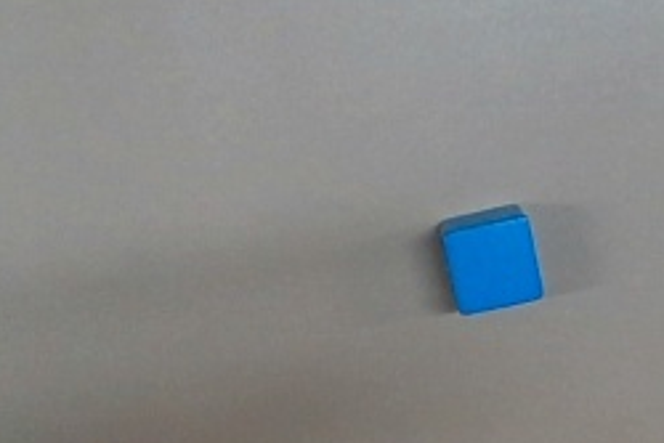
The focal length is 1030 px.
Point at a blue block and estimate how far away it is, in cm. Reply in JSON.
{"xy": [490, 245], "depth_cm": 57.7}
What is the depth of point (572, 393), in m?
0.650
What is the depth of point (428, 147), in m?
0.613
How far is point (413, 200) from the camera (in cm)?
62.0
